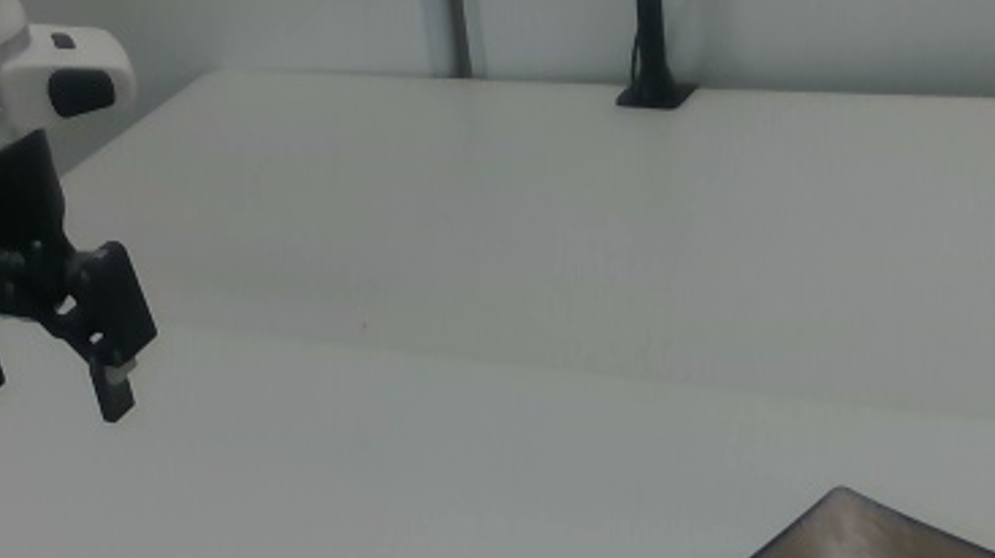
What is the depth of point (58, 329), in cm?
87.2
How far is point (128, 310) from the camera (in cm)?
87.7
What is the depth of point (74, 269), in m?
0.859
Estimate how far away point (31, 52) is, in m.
0.807
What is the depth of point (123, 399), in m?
0.901
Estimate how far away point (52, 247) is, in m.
0.858
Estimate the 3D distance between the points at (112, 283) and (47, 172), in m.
0.065
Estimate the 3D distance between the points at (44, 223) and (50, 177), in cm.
2.4
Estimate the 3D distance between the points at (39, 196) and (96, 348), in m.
0.086
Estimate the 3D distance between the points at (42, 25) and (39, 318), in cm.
15.1
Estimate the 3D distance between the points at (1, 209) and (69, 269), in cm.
4.9
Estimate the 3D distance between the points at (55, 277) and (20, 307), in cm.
3.7
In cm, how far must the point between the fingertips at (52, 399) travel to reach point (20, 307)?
7.0
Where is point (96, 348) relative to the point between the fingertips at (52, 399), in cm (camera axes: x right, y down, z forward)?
3.7, -2.6, -5.8
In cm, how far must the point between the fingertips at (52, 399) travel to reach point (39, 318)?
7.5
